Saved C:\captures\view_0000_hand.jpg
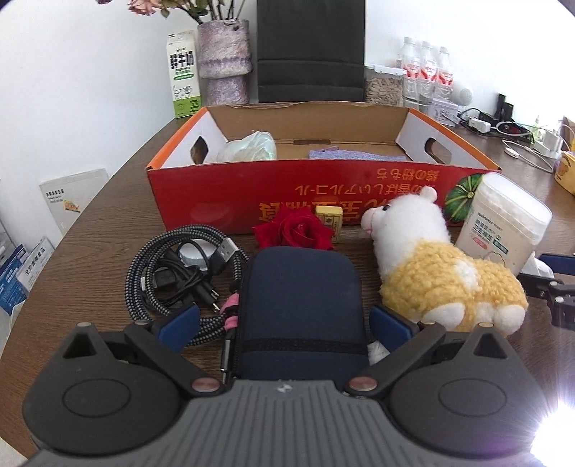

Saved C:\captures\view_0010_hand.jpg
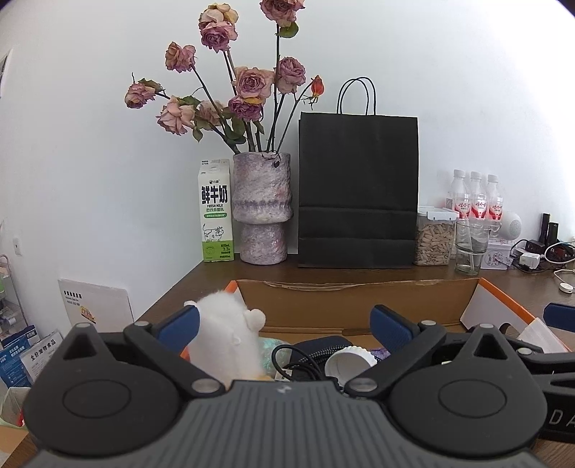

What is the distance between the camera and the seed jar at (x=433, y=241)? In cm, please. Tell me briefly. Roughly 53.7cm.
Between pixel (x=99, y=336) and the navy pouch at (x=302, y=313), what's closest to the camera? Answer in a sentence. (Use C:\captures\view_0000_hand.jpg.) The nearer one is pixel (x=99, y=336).
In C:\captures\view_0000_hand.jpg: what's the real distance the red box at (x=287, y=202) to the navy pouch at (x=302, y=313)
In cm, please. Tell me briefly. Just about 10.5cm.
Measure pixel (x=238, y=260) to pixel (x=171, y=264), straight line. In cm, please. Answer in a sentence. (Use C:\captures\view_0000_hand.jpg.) That's roughly 5.3cm.
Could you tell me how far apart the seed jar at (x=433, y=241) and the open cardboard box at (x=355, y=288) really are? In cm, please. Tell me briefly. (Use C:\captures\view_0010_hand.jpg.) Straight line: 34.2cm.
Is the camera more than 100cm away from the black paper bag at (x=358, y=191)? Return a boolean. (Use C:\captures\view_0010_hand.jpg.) False
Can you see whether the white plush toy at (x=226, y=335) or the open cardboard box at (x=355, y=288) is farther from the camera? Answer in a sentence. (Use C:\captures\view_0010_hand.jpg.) The open cardboard box is the more distant one.
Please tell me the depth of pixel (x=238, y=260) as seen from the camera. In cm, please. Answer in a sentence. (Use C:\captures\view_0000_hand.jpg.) It's about 17.9cm away.
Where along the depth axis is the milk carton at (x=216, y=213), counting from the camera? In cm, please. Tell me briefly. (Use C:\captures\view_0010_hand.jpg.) Maybe 58.6cm.
